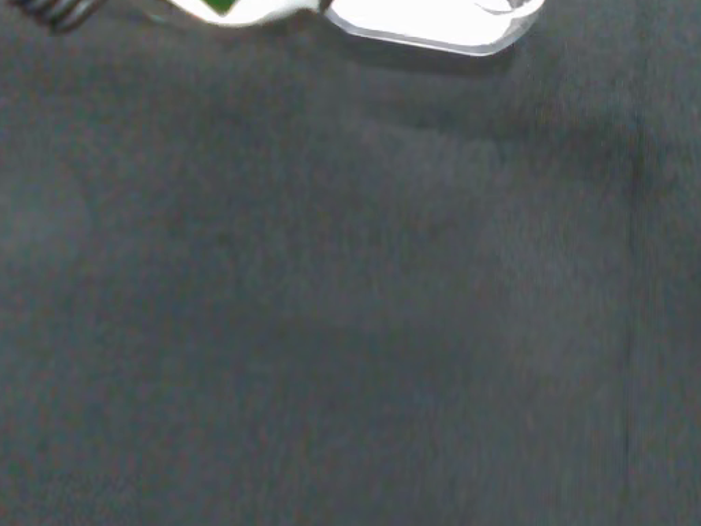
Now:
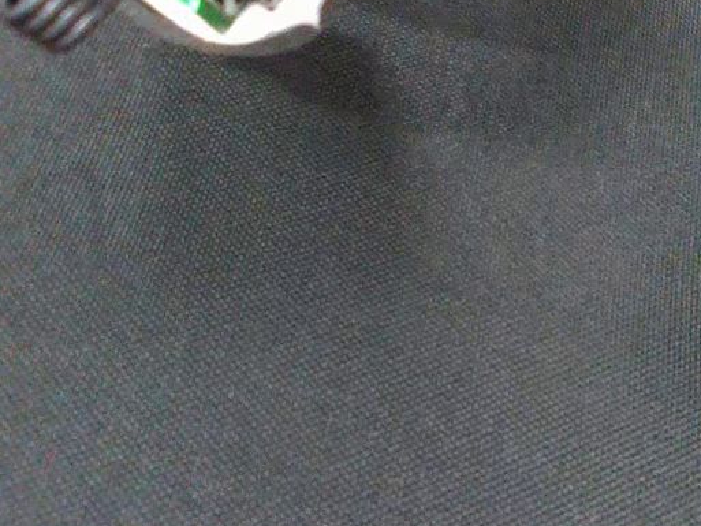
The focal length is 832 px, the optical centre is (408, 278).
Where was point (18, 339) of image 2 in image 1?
[196, 339]
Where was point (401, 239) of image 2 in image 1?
[417, 266]
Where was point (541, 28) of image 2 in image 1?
[502, 120]
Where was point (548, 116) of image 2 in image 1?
[508, 180]
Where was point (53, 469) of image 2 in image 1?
[225, 411]
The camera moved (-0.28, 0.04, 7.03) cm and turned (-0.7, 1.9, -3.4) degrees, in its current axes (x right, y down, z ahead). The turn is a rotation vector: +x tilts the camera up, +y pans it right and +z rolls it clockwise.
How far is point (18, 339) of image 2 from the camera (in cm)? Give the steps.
Match in image 1: (196, 339)
Lens distortion: small
Without the rotation = (196, 339) rotated by (0.7, -1.9, 3.4) degrees = (164, 316)
Parallax in x = 164 - 18 = 146 px
Pixels from centre = 164 - 408 = -244 px
Depth = (focal length * move right - pixels from centre * move ahead) / parallax = (832 * (-0.28) - (-244) * 7.03) / 146 = (-232.96 - (-1715.32)) / 146 = 1482.36 / 146 = 10.2 cm
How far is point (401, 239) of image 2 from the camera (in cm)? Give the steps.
Match in image 1: (417, 266)
Lens distortion: small
Without the rotation = (417, 266) rotated by (0.7, -1.9, 3.4) degrees = (390, 256)
Parallax in y = 256 - 239 = 17 px
Pixels from centre = 256 - 278 = -22 px
Depth = (focal length * move down - pixels from centre * move ahead) / parallax = (832 * 0.04 - (-22) * 7.03) / 17 = (33.28 - (-154.66)) / 17 = 187.94 / 17 = 11.1 cm
